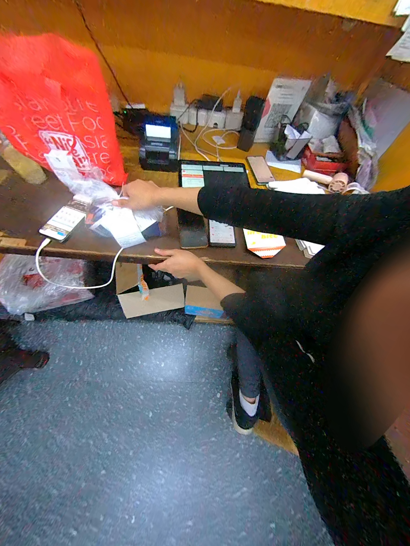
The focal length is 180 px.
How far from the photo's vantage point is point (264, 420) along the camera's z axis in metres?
0.59

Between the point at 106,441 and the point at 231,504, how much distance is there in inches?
26.58

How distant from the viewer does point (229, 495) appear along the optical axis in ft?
2.82

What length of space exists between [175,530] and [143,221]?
4.311 feet

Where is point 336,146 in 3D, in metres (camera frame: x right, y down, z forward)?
(0.505, -0.488, 0.689)

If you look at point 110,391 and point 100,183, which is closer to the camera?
point 100,183

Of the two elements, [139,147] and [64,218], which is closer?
[64,218]

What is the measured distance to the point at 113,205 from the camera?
1.443 ft

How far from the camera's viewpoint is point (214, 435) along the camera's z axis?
0.95 m

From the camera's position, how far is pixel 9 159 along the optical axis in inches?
19.58

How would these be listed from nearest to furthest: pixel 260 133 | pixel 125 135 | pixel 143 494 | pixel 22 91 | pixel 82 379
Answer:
pixel 22 91, pixel 125 135, pixel 260 133, pixel 143 494, pixel 82 379

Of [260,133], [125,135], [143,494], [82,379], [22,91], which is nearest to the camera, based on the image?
[22,91]

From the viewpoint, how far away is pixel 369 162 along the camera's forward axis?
573mm

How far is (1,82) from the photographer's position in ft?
1.22

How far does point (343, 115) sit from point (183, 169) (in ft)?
2.04

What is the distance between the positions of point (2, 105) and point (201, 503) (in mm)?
1585

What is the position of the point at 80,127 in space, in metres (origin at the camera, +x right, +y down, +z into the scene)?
(-0.308, -0.359, 0.444)

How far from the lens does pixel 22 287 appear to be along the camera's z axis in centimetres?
88.6

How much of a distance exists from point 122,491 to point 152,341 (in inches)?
25.98

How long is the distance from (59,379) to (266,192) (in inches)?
56.29

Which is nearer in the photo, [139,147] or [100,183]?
[100,183]

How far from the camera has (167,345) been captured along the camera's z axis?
3.770 feet

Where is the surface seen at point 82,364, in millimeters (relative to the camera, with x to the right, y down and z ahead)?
(-732, 551, 1075)
